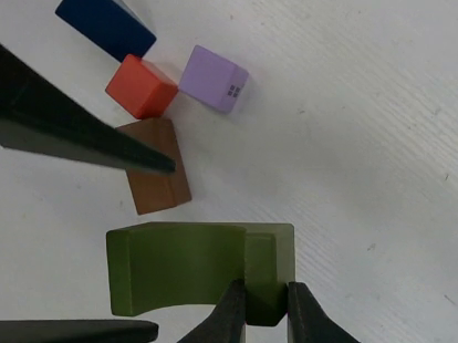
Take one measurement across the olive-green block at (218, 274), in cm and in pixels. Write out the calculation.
True size ≈ 6.8 cm
Edges: (108, 273), (294, 275)
Size in the image = √((294 − 108)² + (275 − 273)²) = 186 px
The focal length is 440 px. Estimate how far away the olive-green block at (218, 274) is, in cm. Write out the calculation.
Distance = focal length × true size ÷ size in the image = 440 × 6.8 ÷ 186 = 16.1 cm
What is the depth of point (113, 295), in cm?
16.0
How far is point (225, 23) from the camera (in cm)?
27.6
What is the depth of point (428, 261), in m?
0.284
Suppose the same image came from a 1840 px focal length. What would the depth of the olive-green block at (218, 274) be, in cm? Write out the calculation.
Distance = focal length × true size ÷ size in the image = 1840 × 6.8 ÷ 186 = 67.3 cm
